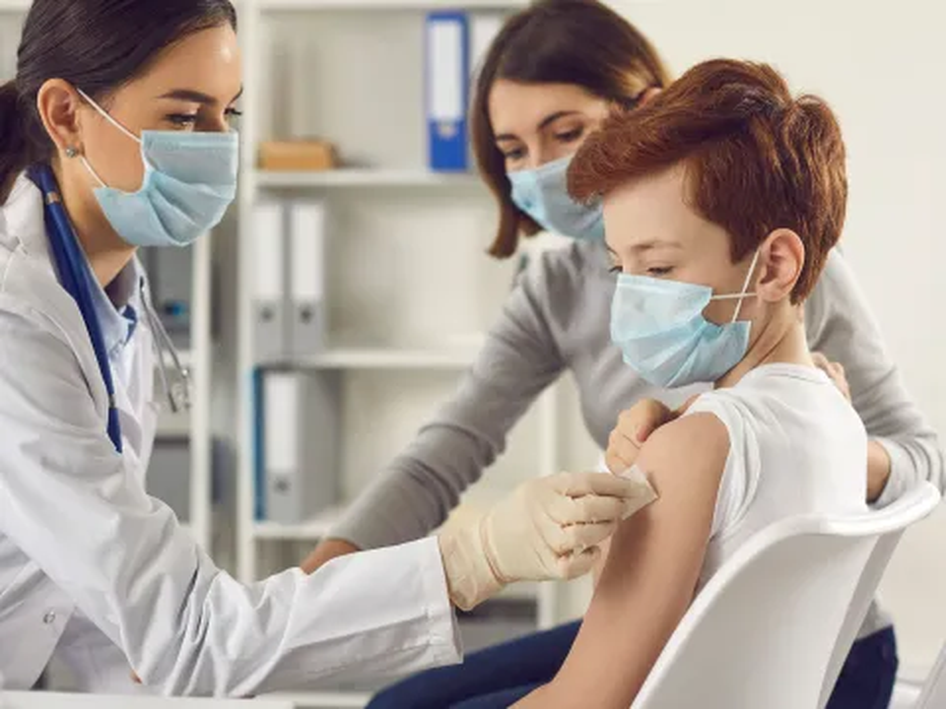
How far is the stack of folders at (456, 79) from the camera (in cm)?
290.4
